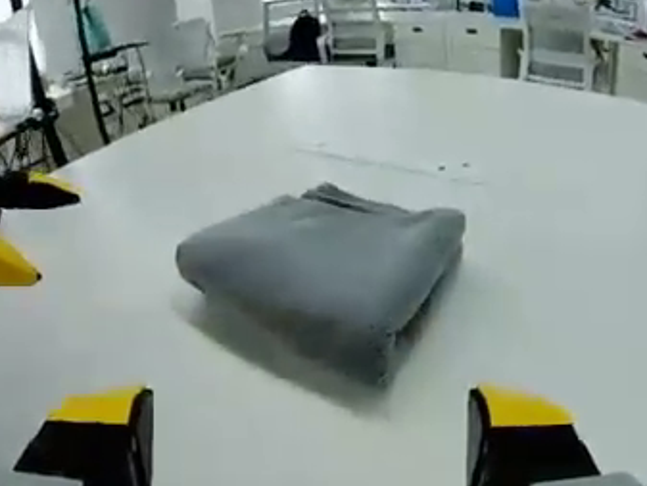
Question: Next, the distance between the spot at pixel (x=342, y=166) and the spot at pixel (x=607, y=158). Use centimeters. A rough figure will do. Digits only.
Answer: 41

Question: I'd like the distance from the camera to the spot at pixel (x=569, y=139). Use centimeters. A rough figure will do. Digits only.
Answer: 56

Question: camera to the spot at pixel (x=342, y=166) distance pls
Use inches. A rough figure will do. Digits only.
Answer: 22

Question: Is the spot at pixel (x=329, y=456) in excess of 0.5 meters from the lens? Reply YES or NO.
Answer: NO

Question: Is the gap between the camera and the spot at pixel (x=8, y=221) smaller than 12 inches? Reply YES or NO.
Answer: NO

